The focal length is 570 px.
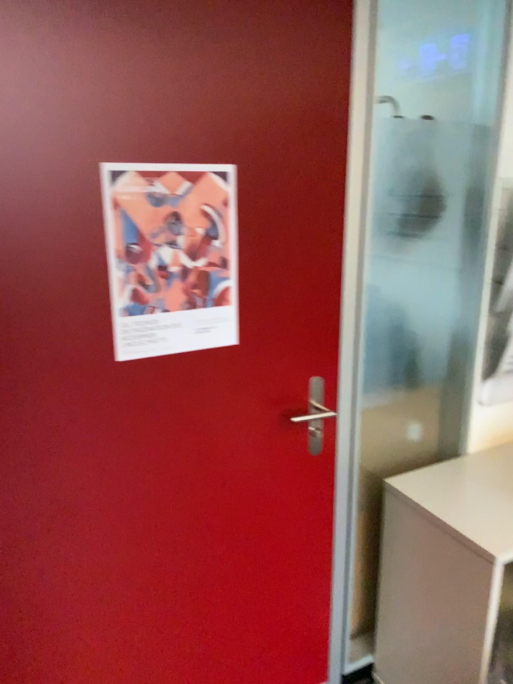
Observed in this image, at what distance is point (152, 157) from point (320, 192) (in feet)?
1.39

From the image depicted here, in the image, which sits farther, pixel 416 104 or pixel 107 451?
pixel 416 104

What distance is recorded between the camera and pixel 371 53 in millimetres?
1351

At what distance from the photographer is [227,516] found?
1.48 metres

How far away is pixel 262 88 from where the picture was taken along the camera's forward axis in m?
1.25

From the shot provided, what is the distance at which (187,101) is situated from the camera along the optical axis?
1181 mm

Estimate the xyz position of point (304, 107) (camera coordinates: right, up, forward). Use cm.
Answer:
(11, 52, 130)

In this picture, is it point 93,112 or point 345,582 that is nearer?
point 93,112

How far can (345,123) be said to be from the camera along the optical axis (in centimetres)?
136

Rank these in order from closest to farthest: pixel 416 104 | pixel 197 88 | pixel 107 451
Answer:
pixel 197 88, pixel 107 451, pixel 416 104

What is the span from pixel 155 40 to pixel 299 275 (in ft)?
1.98

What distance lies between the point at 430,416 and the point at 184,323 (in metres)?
1.04

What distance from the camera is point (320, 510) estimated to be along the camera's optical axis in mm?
1625

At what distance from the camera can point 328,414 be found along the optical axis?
1.55 m

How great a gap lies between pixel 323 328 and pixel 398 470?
2.37 ft

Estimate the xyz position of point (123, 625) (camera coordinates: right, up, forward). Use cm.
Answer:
(-33, -72, 141)

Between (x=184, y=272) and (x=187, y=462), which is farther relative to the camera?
(x=187, y=462)

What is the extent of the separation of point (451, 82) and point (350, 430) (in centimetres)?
115

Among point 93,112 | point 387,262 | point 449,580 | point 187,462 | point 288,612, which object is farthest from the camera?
point 387,262

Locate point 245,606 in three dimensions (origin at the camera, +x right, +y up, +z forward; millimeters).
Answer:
(-27, -758, 1579)

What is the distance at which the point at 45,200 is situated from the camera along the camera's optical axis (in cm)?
111

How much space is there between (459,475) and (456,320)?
0.49 m

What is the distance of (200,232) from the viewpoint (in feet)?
4.14
